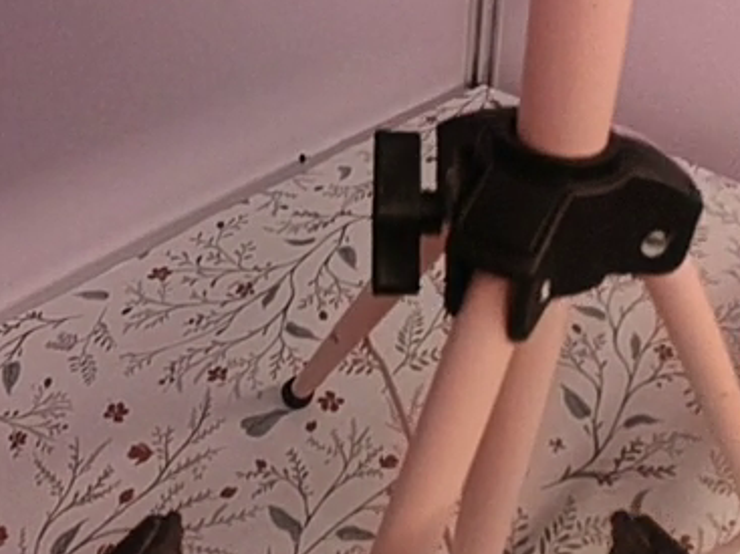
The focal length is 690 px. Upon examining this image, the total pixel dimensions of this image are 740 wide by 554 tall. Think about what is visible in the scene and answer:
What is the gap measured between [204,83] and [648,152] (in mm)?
513

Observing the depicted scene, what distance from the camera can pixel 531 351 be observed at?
16.2 cm

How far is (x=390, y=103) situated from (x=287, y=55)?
184 millimetres

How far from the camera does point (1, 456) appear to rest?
0.40m

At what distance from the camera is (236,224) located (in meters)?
0.60

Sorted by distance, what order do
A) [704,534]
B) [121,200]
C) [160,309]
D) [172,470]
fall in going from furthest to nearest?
[121,200] → [160,309] → [172,470] → [704,534]

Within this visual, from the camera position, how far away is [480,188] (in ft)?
0.41

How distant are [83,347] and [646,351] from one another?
0.41m

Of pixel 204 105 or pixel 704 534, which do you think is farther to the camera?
pixel 204 105

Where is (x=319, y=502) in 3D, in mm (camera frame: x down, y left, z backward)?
(131, 29, -384)

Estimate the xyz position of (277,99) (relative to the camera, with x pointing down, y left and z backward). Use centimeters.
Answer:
(-17.3, 9.2, -65.6)

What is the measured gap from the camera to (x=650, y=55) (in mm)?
713

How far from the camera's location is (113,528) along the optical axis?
1.190 ft

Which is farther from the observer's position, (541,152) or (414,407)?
(414,407)

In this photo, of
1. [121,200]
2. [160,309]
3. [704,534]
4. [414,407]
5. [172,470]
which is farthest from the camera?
[121,200]

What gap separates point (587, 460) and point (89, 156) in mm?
439

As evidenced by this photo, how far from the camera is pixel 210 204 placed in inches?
25.57

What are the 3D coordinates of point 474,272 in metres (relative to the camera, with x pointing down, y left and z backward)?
(-0.001, -0.019, -0.125)

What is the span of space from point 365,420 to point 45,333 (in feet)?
0.83

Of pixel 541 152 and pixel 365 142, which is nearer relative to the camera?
pixel 541 152

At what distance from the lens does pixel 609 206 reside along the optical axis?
126 mm

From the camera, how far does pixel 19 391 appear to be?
1.443ft

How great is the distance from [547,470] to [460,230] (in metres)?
0.32
